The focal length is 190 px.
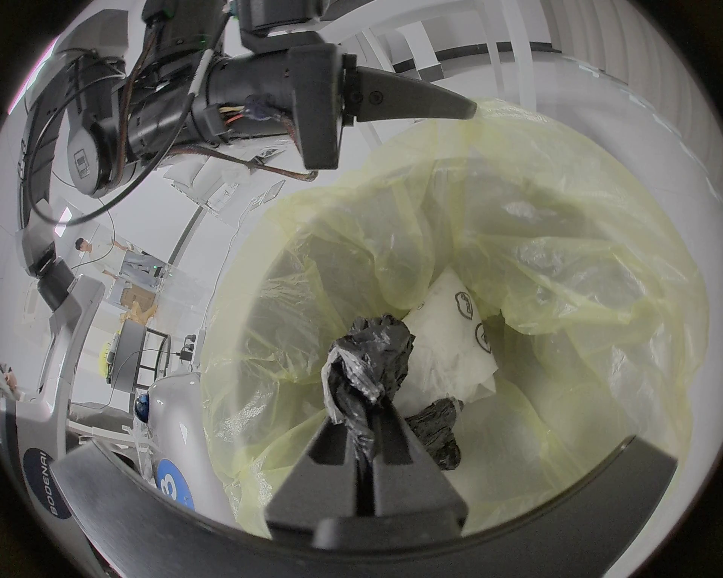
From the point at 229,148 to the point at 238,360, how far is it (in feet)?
0.424

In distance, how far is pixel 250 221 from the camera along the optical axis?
919 millimetres

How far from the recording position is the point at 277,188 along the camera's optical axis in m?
0.928

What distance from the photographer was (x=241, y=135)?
0.245 ft

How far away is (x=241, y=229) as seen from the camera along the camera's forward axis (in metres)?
0.938

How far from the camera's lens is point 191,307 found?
3.016 feet

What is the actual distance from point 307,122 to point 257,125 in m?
0.037

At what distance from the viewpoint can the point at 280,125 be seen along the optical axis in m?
0.072

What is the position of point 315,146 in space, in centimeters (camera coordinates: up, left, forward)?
(5.8, 1.8, 6.7)

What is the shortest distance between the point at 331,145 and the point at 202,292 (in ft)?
3.905

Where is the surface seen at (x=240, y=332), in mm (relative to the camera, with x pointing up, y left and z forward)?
(-29, 81, 118)

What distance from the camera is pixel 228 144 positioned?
0.259 feet

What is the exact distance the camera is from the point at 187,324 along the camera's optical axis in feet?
2.840

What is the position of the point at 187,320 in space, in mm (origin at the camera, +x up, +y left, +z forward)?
(-176, 999, 887)

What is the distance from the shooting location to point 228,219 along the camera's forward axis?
1.228 m
